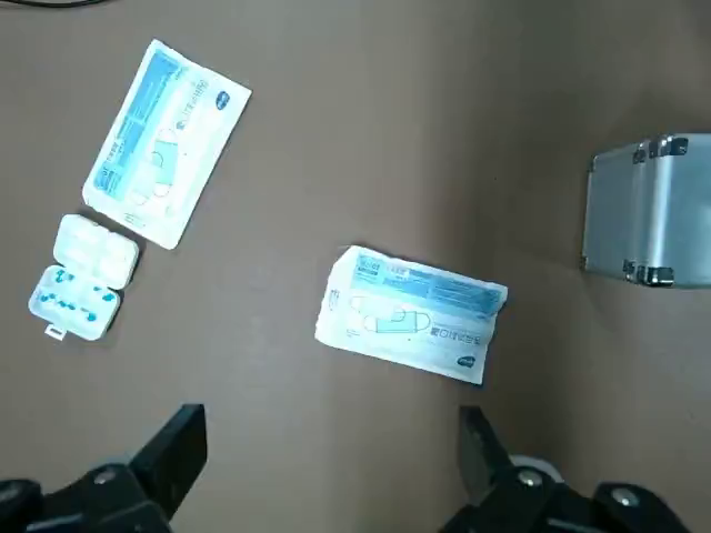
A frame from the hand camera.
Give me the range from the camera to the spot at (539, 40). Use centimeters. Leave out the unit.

56.8

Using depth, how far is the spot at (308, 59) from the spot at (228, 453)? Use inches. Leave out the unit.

22.6

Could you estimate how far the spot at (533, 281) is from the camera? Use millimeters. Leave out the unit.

601

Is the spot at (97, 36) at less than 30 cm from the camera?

no

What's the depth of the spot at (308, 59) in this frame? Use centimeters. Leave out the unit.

57.6

